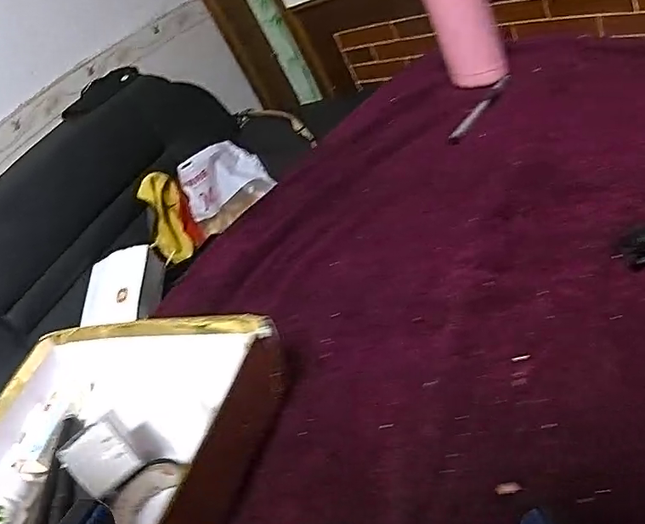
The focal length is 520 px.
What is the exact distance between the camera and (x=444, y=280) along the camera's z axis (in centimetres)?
31.1

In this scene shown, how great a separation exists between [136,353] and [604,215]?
32.3 cm

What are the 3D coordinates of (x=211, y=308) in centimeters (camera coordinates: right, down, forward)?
(-8.5, 3.5, 39.2)

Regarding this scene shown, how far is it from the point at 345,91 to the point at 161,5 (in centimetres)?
73.3

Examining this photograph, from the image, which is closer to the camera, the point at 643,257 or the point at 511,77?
the point at 643,257

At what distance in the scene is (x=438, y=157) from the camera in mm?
440

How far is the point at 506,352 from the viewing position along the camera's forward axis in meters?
0.251

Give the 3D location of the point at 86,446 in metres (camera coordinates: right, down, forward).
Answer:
(-0.122, 0.091, 0.236)

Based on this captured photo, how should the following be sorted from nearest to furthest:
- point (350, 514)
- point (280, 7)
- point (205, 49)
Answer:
point (350, 514) → point (280, 7) → point (205, 49)

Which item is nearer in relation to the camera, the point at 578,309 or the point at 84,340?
the point at 578,309

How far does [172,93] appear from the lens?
1.397 m

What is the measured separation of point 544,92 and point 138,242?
0.996m

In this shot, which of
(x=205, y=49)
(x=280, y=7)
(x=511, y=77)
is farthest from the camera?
(x=205, y=49)

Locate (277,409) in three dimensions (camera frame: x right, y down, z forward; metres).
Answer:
(-0.025, 0.082, 0.283)

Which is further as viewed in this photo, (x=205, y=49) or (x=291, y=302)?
(x=205, y=49)

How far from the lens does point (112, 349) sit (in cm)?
34.4

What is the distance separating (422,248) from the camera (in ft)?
1.137

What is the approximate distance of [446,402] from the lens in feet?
0.788

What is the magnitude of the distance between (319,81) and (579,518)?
1.505 metres

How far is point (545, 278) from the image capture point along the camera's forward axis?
0.280 metres

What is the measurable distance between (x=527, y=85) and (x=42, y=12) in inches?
56.03

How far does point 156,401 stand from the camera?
31.6 cm

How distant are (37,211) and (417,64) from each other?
91.7 centimetres
